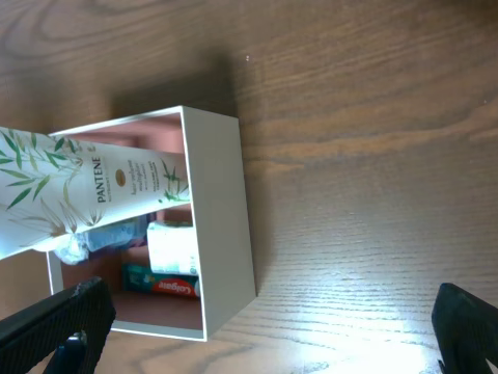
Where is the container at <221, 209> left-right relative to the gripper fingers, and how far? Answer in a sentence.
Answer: The side-to-side move that centers the gripper on the container at <221, 209> is 43 millimetres left.
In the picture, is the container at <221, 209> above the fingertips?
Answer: Yes.
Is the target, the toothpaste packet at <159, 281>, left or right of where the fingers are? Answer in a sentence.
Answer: Horizontally, the toothpaste packet at <159, 281> is offset from the gripper to the left.
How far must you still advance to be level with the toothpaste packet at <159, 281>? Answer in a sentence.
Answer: The remaining forward travel before the fingers are even with the toothpaste packet at <159, 281> is 233 millimetres.
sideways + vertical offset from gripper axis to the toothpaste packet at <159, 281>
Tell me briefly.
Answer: Move the gripper 126 millimetres left and 189 millimetres down.
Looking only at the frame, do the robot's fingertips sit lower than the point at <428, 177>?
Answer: Yes.
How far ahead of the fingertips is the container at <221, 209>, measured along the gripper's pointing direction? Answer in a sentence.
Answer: Looking down the gripper's axis, the fingertips are behind the container at <221, 209> by 195 millimetres.
